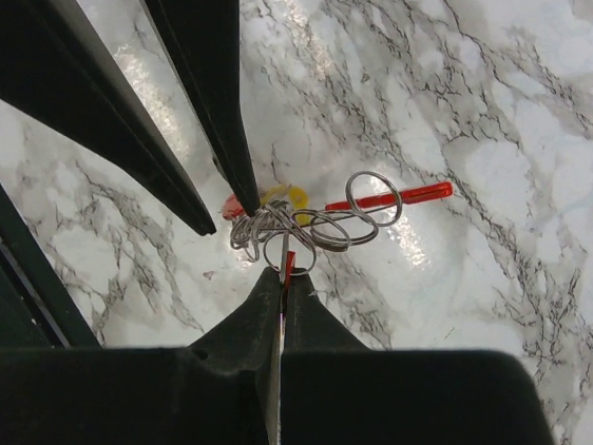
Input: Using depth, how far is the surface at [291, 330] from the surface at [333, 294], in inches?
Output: Around 9.1 inches, point to point.
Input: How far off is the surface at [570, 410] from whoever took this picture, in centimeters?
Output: Roughly 32.8 centimeters from the viewpoint.
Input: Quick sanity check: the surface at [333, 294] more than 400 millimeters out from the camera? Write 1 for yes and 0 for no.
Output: 0
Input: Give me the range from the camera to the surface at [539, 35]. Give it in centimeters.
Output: Approximately 27.3 centimeters.
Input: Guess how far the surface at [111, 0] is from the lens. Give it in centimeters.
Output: Roughly 28.1 centimeters from the viewpoint.
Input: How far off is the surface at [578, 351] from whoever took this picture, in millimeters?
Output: Around 318 millimeters.
